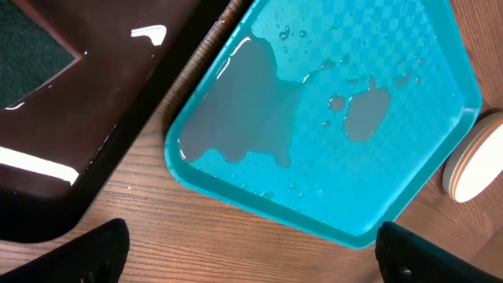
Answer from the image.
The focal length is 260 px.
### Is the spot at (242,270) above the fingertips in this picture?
no

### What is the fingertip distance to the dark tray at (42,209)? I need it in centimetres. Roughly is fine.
18 centimeters

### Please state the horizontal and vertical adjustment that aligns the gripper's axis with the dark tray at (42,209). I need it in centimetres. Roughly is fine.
left by 16 centimeters; down by 6 centimeters

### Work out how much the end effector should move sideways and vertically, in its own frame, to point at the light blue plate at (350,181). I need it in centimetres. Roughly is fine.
right by 14 centimeters; down by 13 centimeters

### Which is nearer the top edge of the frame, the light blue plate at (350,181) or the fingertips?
the light blue plate at (350,181)

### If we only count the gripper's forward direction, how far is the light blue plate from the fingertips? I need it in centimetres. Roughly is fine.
22 centimeters

